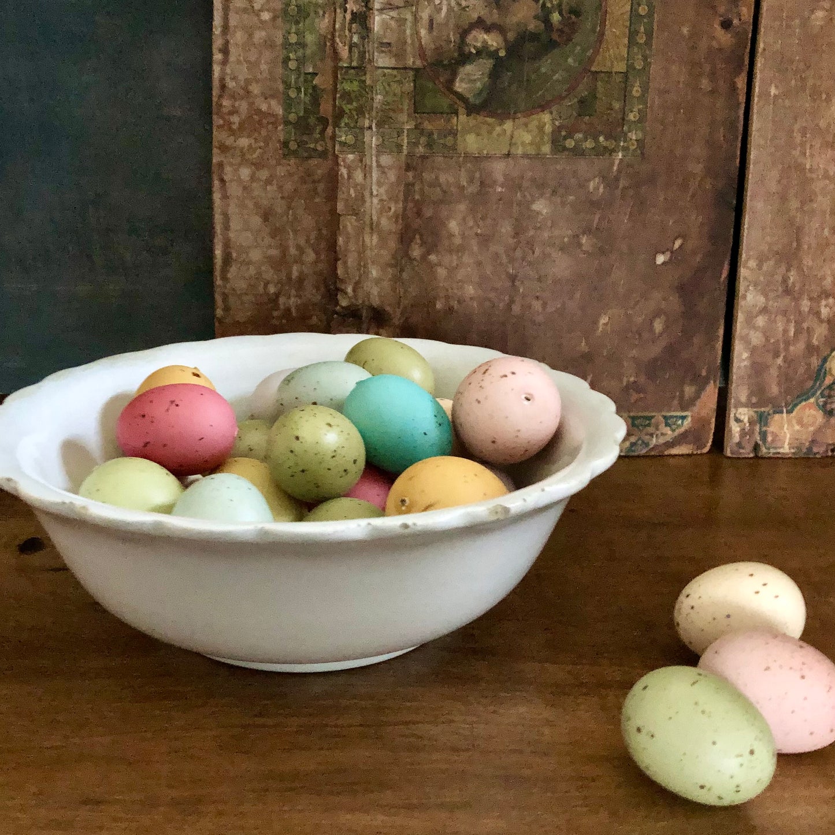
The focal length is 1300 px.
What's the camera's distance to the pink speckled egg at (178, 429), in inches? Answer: 22.1 in
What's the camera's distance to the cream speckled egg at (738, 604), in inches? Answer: 21.1 in
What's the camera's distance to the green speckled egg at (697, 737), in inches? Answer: 18.1 in
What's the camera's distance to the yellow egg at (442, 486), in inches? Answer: 20.9 in
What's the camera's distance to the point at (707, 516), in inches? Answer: 27.9 in
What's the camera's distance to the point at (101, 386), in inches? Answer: 24.4 in
